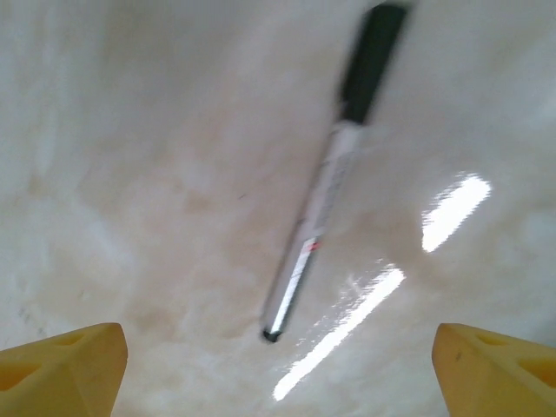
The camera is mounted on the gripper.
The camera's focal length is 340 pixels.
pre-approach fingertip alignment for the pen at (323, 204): right: 1.8 centimeters, up: 1.4 centimeters
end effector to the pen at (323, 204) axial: 6.0 centimeters
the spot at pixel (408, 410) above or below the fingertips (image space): below
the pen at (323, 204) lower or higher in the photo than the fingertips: higher
